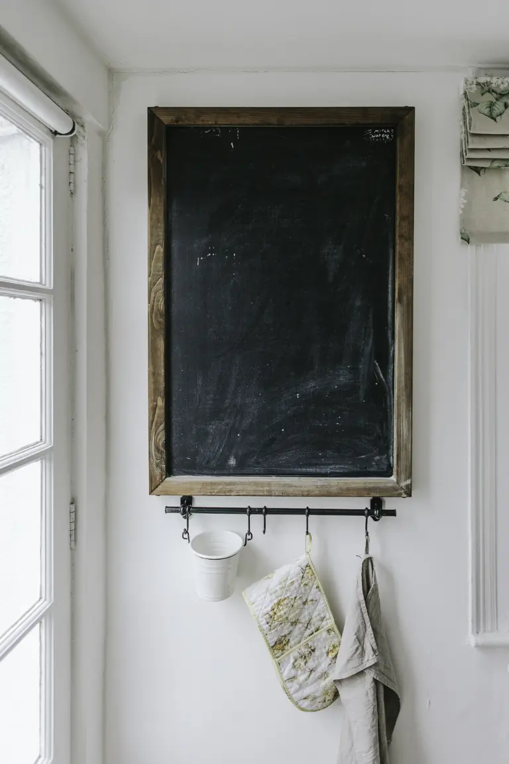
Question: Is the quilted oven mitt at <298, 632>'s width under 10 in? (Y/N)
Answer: Y.

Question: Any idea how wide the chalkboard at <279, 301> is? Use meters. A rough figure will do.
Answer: 0.49

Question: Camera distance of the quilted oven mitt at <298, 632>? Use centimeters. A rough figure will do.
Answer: 125

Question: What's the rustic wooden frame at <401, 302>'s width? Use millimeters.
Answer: 559

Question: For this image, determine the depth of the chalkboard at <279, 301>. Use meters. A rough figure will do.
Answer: 1.26

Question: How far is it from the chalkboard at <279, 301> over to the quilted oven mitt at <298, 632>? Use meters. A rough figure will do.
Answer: 0.72

